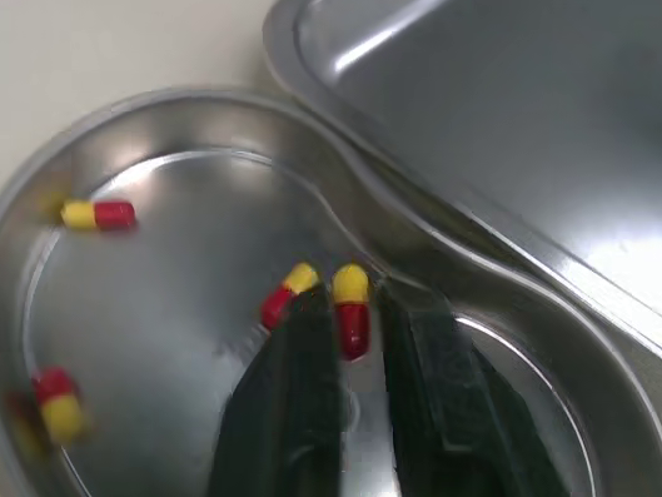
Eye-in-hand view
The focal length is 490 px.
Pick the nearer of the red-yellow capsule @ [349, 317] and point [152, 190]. The red-yellow capsule @ [349, 317], it seems.
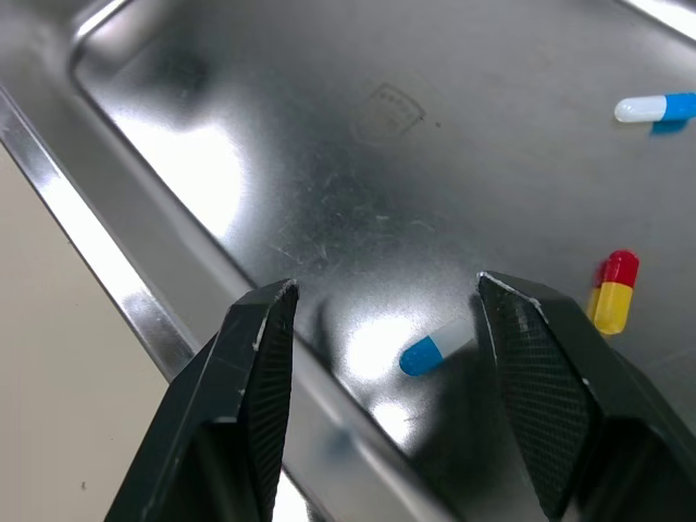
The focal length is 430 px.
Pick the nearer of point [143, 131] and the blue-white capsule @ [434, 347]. The blue-white capsule @ [434, 347], it seems.
